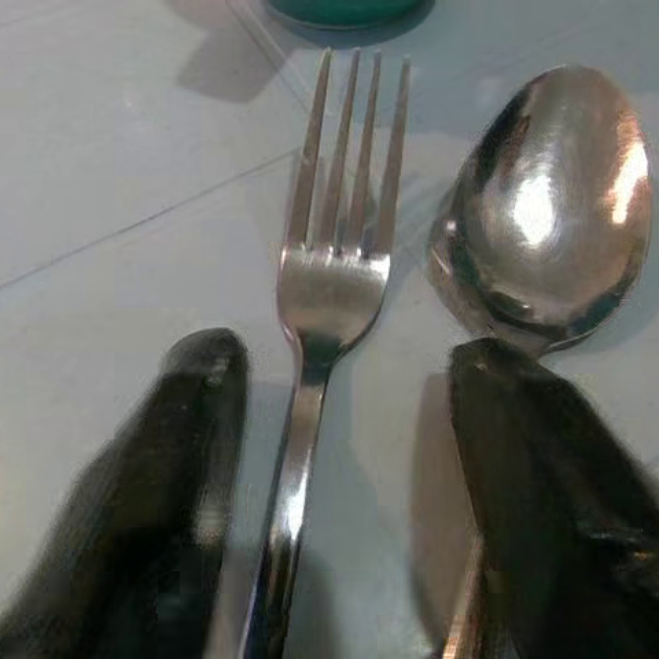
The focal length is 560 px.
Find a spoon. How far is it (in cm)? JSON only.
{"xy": [541, 234], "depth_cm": 11.2}
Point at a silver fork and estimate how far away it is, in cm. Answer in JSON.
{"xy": [331, 278], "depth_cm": 12.2}
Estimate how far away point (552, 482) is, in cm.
6.6
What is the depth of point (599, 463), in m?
0.066
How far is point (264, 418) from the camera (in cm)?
10.7
